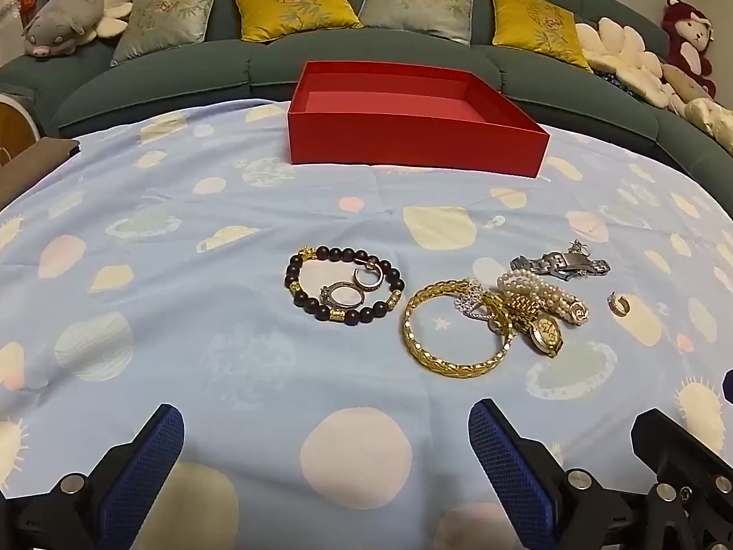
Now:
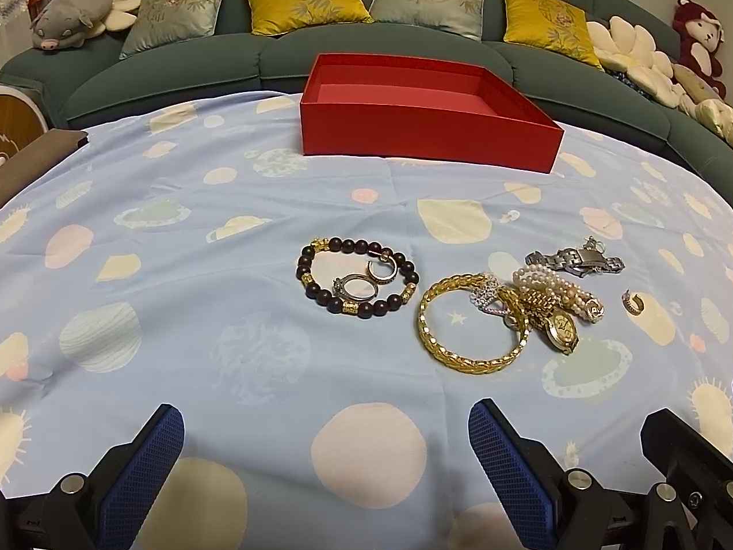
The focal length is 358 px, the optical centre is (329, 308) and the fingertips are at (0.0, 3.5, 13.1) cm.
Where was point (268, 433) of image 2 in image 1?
[258, 438]
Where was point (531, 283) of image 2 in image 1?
[515, 288]
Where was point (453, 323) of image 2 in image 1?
[437, 328]
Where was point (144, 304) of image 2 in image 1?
[136, 314]
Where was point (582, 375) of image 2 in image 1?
[567, 377]
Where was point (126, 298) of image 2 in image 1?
[118, 308]
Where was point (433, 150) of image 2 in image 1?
[419, 157]
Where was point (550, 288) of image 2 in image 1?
[535, 292]
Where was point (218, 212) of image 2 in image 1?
[208, 222]
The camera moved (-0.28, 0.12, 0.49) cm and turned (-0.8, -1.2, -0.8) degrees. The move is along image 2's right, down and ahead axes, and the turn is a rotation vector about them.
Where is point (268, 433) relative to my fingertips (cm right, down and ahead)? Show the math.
Match in image 1: (258, 438)
Lens distortion: small
Without the rotation = (258, 438) rotated by (0.8, 1.2, 0.8) degrees = (264, 431)
Parallax in x = 264 − 268 = -4 px, too small to triangulate
Depth ≈ 14.1 cm
Right of the camera ≈ -2.5 cm
Down from the camera ≈ 5.2 cm
Offset = (right, down, depth) − fingertips = (-2.5, 5.2, 14.1) − (0.0, 3.5, 13.1) = (-2.5, 1.7, 1.0) cm
Would closing now pinch that exact spot? no
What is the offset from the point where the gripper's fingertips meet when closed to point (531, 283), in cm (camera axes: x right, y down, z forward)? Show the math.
Match in image 1: (515, 288)
Lens distortion: too large to triangulate
Depth ≈ 18.0 cm
Right of the camera ≈ 11.5 cm
Down from the camera ≈ -1.4 cm
Offset = (right, down, depth) − fingertips = (11.5, -1.4, 18.0) − (0.0, 3.5, 13.1) = (11.5, -4.9, 4.9) cm
Would closing now pinch that exact spot? no
